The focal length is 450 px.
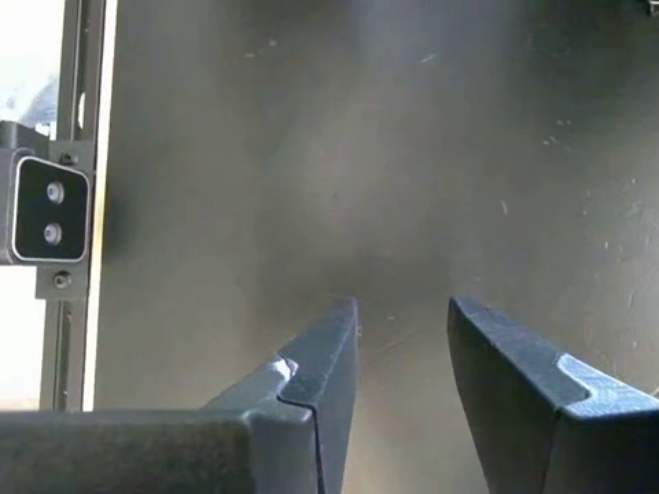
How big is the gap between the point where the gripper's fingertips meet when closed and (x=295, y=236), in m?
0.13

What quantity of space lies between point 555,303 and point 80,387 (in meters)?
0.24

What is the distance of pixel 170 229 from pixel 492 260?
0.541 ft

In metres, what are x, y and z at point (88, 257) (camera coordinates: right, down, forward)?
(-0.117, 0.005, 0.230)

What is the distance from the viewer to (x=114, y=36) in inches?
9.47

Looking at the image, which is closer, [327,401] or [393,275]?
[327,401]

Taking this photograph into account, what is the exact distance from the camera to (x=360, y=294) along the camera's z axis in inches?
9.01

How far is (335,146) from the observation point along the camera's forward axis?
233 mm

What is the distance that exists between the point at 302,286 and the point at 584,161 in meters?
0.16

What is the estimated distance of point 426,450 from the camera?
0.735ft

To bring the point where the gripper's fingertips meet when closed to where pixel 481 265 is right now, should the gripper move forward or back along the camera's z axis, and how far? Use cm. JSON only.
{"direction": "forward", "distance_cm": 11.9}

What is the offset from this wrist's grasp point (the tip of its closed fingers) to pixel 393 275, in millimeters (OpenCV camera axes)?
(13, -4, 121)

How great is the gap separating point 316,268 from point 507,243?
10.0 centimetres

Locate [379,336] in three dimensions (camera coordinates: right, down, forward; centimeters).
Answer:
(2.6, 4.6, 22.7)

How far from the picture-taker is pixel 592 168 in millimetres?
227

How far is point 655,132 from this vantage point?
0.744 feet

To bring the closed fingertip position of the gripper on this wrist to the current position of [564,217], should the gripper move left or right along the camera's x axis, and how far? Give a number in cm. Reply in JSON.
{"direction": "right", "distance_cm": 10.4}

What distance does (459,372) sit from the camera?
96mm

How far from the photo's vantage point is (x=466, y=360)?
92mm

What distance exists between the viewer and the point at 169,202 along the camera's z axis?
23.5 cm

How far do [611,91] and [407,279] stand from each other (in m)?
0.15

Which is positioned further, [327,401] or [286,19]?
[286,19]

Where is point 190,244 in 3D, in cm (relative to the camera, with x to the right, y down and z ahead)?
(-7.0, -0.1, 23.4)

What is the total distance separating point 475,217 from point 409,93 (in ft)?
0.24

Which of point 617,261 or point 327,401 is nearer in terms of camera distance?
point 327,401
